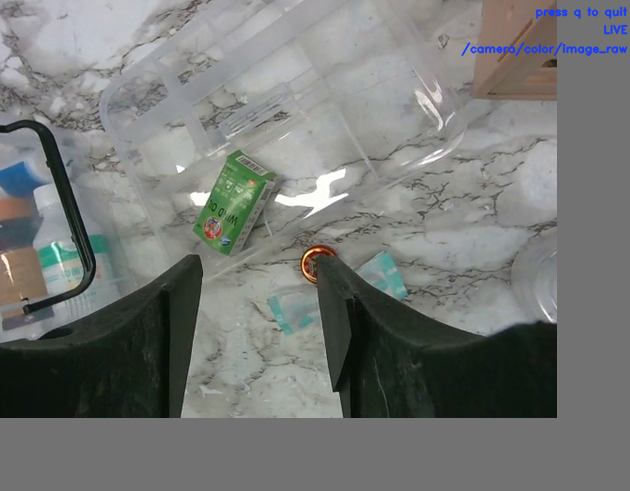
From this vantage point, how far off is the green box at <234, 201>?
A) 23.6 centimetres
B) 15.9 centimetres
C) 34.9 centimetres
A)
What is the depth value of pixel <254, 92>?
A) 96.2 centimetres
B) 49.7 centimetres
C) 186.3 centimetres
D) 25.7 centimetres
D)
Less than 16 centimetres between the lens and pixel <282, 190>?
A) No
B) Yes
A)
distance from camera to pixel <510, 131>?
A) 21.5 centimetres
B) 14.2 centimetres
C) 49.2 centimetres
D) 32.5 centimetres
A)
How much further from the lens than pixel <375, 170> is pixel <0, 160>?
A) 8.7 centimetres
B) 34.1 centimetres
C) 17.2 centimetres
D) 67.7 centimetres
A)
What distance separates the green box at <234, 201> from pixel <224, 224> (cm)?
1.6 centimetres
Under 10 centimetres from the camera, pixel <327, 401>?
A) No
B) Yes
A)
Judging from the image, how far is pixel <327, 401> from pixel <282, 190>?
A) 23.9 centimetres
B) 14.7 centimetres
B)
